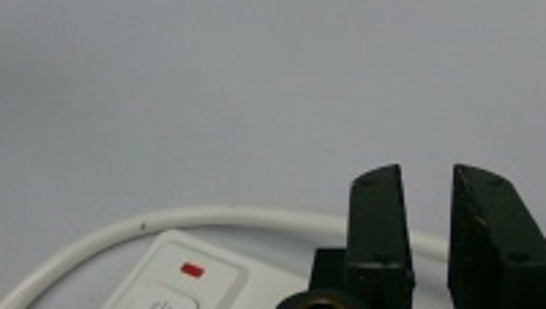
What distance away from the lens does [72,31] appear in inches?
12.21

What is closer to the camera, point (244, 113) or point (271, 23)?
point (244, 113)

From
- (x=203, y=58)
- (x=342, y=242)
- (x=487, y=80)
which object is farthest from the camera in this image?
(x=203, y=58)

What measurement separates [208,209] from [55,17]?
6.75 inches

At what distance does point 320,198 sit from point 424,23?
0.108 metres

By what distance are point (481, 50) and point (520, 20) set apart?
0.028 metres

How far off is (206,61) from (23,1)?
0.126 meters

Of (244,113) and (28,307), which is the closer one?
(28,307)

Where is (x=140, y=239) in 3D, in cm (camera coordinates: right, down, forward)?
(-4.3, 2.9, 20.9)

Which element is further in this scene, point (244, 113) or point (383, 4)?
point (383, 4)

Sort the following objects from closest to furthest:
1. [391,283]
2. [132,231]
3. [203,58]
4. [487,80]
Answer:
[391,283] < [132,231] < [487,80] < [203,58]

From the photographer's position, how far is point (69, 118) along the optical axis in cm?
26.3

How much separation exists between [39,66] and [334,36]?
0.444 ft

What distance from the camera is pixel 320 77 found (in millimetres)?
250

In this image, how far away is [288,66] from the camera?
259 millimetres

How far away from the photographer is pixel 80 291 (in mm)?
199

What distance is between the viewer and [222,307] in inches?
6.05

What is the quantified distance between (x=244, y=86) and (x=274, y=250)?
0.087m

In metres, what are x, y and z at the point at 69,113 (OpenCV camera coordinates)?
(-0.082, -0.017, 0.265)

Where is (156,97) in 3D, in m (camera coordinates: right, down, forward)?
(-0.047, -0.024, 0.262)

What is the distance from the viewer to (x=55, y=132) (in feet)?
0.847

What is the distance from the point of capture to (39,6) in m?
0.332

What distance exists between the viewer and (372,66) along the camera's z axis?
24.9 centimetres
